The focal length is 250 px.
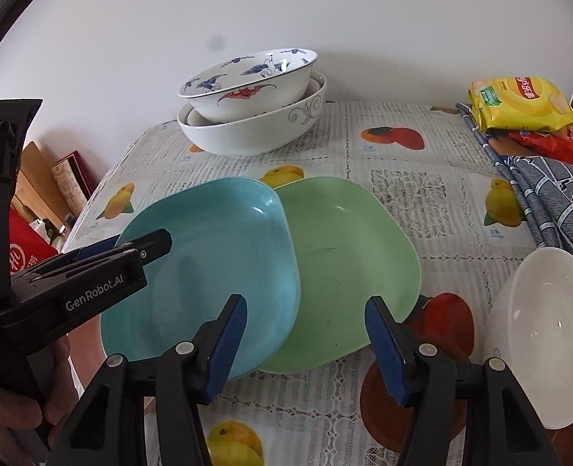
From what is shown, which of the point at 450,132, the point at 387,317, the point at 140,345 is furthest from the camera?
the point at 450,132

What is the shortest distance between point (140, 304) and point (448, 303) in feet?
0.754

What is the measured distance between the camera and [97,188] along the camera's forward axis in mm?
359

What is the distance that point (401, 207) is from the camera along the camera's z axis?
215 mm

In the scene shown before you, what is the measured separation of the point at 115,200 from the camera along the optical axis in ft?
1.018

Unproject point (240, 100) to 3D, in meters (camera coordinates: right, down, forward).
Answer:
(-0.049, -0.135, 0.228)

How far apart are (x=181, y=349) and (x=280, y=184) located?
19.5 cm

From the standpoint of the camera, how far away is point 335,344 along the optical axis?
0.155 meters

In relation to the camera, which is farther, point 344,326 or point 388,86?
point 388,86

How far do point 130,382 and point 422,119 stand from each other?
16.47 inches

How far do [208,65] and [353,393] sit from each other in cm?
49.3

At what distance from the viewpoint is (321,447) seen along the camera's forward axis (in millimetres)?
115

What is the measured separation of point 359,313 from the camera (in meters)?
0.166

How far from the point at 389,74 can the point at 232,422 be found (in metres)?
0.483

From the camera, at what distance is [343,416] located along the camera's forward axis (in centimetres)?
12.6

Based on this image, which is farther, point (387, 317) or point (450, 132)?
point (450, 132)

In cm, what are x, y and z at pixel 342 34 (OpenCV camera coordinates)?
(8.0, -31.0, 29.1)

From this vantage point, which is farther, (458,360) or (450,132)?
(450,132)

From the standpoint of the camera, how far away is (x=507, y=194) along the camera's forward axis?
193 mm

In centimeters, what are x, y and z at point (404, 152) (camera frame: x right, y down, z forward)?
(14.0, -9.8, 26.4)

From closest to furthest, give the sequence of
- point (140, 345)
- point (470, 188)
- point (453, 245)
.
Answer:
point (140, 345), point (453, 245), point (470, 188)

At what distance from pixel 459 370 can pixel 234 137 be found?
0.262m

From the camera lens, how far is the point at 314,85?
0.904ft
